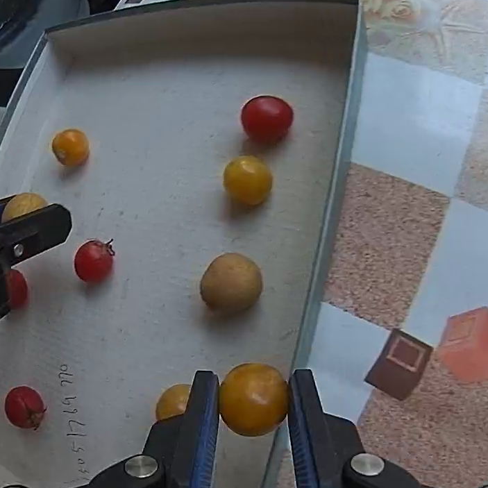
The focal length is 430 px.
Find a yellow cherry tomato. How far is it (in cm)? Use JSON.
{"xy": [253, 399], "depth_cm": 11.1}
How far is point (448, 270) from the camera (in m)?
0.165
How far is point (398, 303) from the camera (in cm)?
17.0
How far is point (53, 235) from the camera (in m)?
0.179
